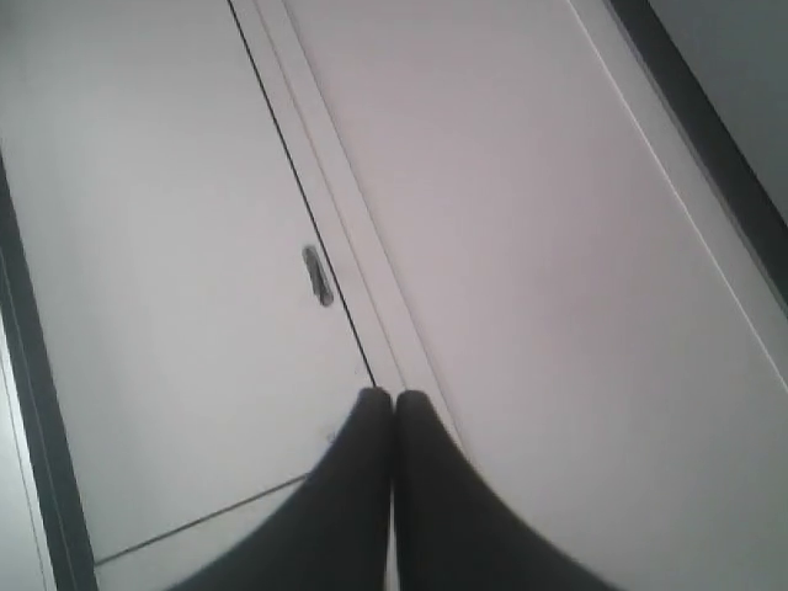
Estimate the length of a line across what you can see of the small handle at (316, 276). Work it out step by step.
Actual span ≈ 14.7 cm
Endpoints: (305, 247), (328, 305)
Span in the image = √((328 − 305)² + (305 − 247)²) = 62 px
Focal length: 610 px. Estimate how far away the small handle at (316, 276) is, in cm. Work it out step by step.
Depth = focal length × actual span ÷ span in the image = 610 × 14.7 ÷ 62 = 144.6 cm
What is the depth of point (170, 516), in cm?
141.1
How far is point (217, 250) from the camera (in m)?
1.471
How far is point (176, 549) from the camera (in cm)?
139.3
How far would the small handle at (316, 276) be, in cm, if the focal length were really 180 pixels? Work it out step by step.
Depth = focal length × actual span ÷ span in the image = 180 × 14.7 ÷ 62 = 42.7 cm
